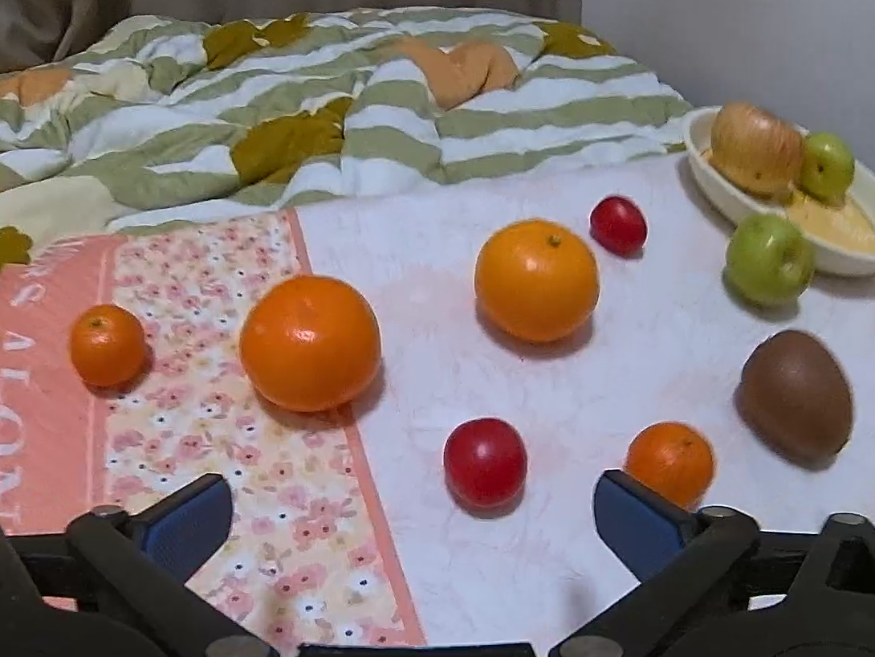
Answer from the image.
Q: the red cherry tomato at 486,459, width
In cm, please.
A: ~3.0 cm
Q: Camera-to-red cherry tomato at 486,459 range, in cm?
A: ~21.1 cm
